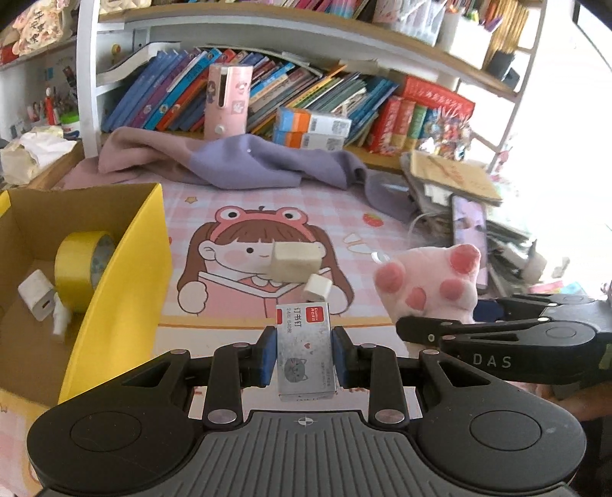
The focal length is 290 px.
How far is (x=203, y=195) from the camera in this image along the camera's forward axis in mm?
434

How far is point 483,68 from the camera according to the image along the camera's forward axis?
0.429 meters

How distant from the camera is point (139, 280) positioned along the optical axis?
20.7cm

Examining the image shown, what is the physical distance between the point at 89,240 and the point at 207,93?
370 millimetres

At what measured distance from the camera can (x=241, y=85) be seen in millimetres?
425

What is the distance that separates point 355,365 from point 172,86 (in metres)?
0.617

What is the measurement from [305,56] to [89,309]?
691mm

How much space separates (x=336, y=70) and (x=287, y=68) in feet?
0.322

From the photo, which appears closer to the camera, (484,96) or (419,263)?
(419,263)

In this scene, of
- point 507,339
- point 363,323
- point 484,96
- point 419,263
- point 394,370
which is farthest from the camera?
point 484,96

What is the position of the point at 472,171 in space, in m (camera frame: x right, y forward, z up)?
(0.333, 0.483, 0.187)

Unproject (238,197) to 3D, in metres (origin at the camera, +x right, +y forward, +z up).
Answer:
(-0.111, 0.448, 0.109)

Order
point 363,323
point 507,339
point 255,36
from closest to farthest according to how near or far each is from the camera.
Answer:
point 507,339 < point 363,323 < point 255,36

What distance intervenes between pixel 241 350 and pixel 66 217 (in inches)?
11.31

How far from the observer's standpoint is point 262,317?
0.292 metres

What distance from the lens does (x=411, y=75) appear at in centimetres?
53.0

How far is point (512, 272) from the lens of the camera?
0.380 m

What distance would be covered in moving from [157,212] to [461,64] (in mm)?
595

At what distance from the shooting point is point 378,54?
0.567m

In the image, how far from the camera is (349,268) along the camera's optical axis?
0.373m

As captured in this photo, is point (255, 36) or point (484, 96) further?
point (484, 96)

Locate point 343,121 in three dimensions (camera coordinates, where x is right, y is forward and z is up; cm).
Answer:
(7.2, 51.9, 28.5)

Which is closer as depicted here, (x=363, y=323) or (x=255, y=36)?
(x=363, y=323)
